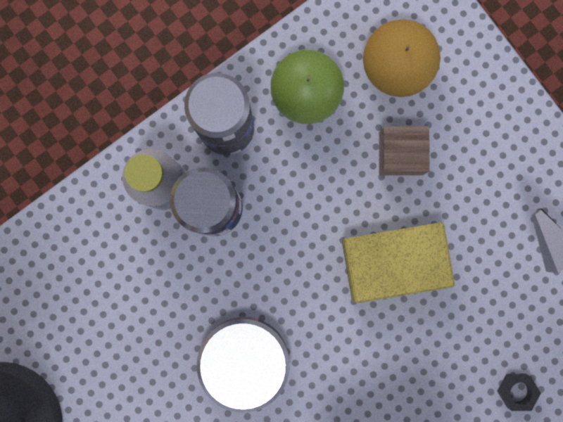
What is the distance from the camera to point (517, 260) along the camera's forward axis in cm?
81.7

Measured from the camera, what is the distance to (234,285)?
0.816 m

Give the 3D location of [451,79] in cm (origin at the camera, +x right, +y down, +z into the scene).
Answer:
(16.4, -12.7, 82.6)

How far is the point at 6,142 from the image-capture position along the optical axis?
5.196 ft

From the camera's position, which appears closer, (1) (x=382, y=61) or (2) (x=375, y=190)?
(1) (x=382, y=61)

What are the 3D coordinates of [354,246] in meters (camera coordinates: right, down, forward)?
(0.066, 0.032, 0.779)

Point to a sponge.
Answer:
(398, 262)

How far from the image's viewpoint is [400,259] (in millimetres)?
779

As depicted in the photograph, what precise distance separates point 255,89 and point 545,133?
11.08 inches

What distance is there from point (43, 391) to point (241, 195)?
0.841 ft

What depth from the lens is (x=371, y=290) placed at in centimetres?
77.7

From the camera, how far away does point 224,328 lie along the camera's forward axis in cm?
77.9

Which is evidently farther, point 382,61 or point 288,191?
point 288,191

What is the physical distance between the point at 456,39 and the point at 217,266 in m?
0.318

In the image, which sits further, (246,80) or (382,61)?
(246,80)

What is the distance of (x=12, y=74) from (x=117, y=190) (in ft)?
2.869

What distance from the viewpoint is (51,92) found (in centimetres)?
158.8

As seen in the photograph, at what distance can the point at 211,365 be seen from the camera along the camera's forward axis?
0.778 metres
